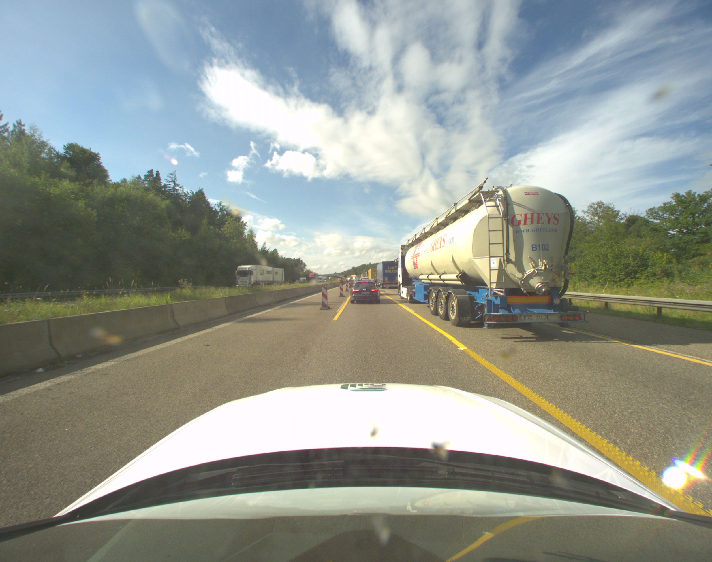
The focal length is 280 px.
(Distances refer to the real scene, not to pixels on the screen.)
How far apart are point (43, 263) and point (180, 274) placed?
67.3 ft

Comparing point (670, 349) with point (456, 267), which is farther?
point (456, 267)

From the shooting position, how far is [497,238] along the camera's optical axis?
21.4 ft

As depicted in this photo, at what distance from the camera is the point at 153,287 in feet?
124

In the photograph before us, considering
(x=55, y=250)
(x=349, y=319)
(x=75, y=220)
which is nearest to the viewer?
(x=349, y=319)

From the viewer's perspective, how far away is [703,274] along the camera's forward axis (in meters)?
15.5

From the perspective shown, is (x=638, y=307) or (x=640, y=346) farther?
(x=638, y=307)

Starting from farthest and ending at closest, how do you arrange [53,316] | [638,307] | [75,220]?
[75,220] → [638,307] → [53,316]

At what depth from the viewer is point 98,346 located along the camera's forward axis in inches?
254

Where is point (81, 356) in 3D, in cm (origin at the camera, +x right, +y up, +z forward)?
(-571, -155, 595)

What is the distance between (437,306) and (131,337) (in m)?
9.68

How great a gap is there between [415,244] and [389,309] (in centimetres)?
430

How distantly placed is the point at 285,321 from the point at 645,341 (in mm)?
10003

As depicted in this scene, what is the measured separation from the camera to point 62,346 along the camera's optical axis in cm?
580

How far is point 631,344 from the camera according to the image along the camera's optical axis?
598cm

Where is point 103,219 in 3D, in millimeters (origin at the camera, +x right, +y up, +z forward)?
(-28054, 6799, 31587)

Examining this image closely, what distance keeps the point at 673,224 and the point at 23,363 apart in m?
96.9

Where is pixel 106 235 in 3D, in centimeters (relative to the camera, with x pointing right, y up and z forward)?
(-2705, 486, 3077)

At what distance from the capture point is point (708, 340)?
20.2ft

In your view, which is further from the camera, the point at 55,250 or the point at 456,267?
the point at 55,250

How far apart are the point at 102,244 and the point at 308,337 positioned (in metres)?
35.1

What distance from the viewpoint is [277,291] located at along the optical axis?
20426mm

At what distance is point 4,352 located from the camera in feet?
16.1
